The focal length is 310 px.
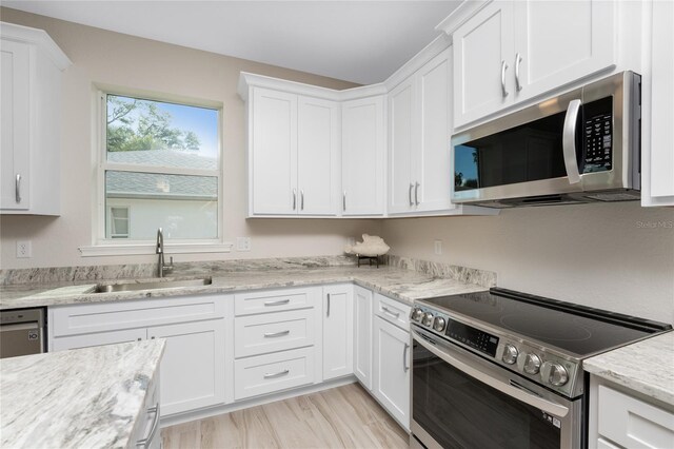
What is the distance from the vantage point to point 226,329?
208 cm

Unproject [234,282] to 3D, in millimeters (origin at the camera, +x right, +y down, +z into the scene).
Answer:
(-725, 413, 2197)

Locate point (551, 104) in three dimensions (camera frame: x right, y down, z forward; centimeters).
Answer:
(85, -47, 124)

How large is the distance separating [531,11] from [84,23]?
9.50 feet

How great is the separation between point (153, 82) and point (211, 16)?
2.40 ft

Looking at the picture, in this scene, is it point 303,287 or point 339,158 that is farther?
point 339,158

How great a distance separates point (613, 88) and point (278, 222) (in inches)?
93.4

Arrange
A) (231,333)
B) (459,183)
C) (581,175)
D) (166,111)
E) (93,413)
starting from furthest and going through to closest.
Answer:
(166,111), (231,333), (459,183), (581,175), (93,413)

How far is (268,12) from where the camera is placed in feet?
6.93

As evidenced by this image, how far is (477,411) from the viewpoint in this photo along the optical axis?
4.25ft

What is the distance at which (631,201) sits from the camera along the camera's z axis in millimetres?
1342

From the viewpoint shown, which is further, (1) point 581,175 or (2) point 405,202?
(2) point 405,202

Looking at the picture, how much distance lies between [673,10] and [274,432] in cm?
260

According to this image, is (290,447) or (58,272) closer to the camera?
(290,447)

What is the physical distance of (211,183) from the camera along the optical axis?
2756 mm

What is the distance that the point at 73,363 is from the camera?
0.88m

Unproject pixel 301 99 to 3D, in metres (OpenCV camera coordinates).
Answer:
(-0.29, -1.03, 2.58)

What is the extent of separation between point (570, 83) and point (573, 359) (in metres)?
1.00

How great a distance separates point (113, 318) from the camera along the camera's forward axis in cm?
182

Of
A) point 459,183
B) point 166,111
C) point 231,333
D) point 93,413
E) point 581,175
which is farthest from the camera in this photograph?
point 166,111

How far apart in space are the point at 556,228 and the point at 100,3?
10.2 ft

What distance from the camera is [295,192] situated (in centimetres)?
258

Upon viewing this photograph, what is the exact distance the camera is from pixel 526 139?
1.35 meters
